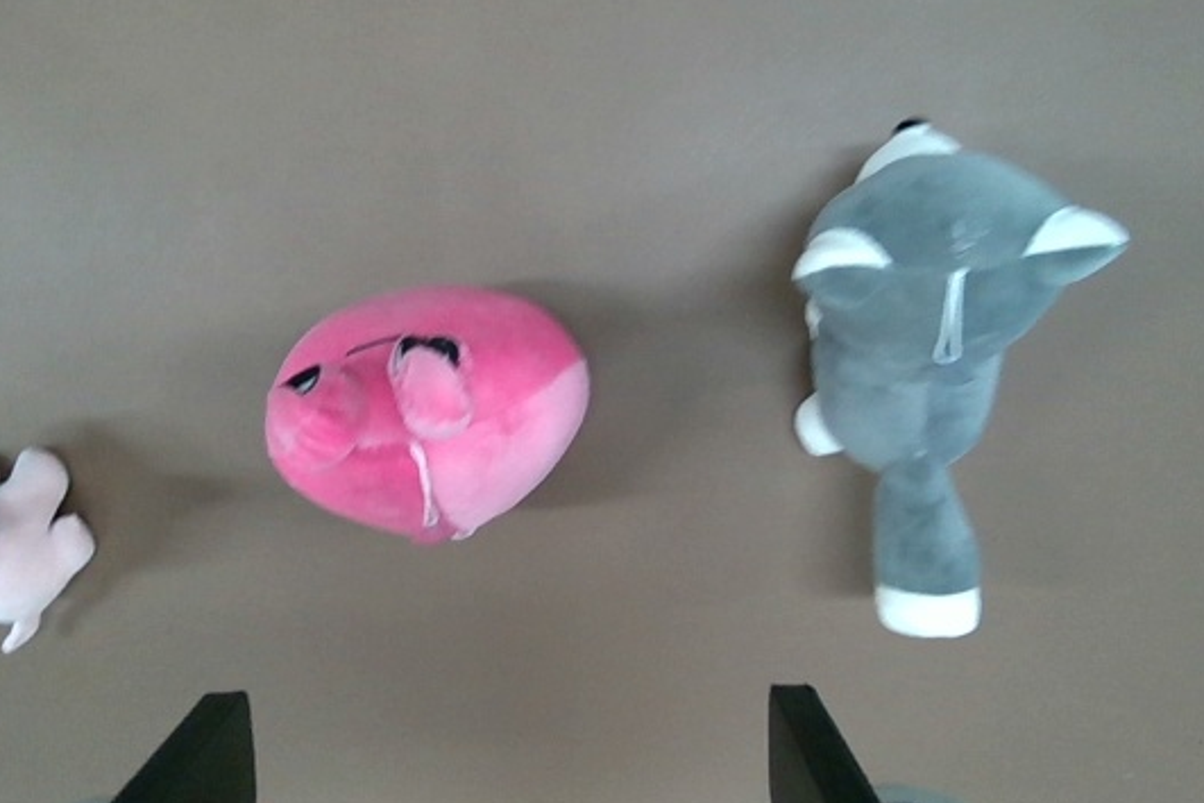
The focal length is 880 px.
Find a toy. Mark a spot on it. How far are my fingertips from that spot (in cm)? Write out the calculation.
Where the fingertips would meet: pixel (512, 704), depth ≈ 16.4 cm
Toy: pixel (425, 404), depth ≈ 40.8 cm
Forward = object depth − fingertip depth = 40.8 − 16.4 = 24.4 cm
Right of the fingertips ≈ -5.6 cm
Down from the fingertips ≈ -5.0 cm
Total distance = √(forward² + right² + down²) = √(24.4² + (-5.6)² + (-5.0)²) = 25.5 cm
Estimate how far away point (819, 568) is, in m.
0.58
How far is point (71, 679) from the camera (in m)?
0.68
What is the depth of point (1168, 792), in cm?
57.9
